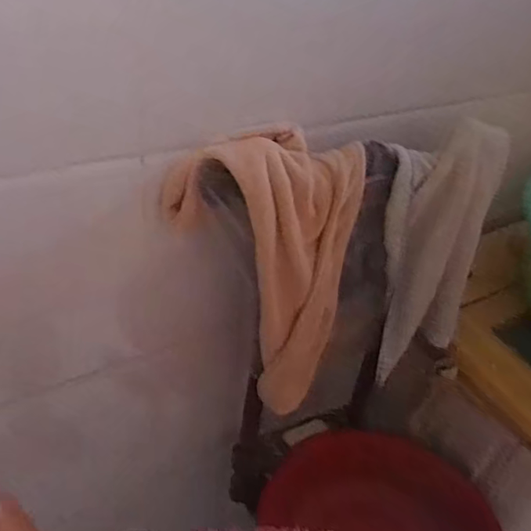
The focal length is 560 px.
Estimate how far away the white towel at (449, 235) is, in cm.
78.5
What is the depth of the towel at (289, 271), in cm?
70.9
